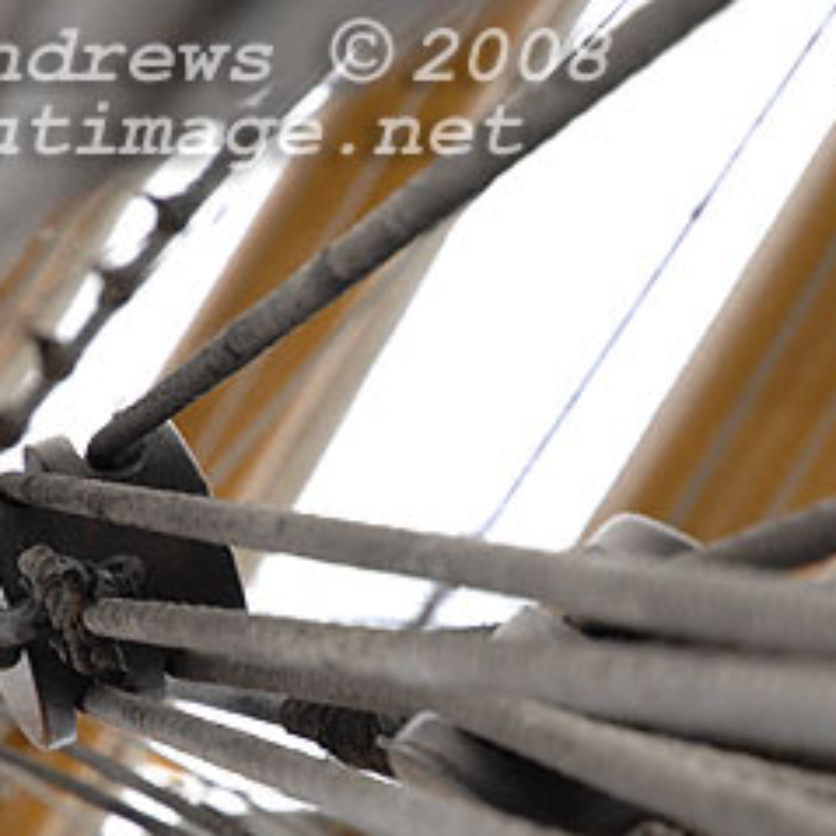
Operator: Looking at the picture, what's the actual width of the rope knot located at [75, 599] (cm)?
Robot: 10.2 cm
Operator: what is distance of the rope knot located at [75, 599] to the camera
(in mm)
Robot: 3208 mm
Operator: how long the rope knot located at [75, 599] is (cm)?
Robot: 14.6 cm
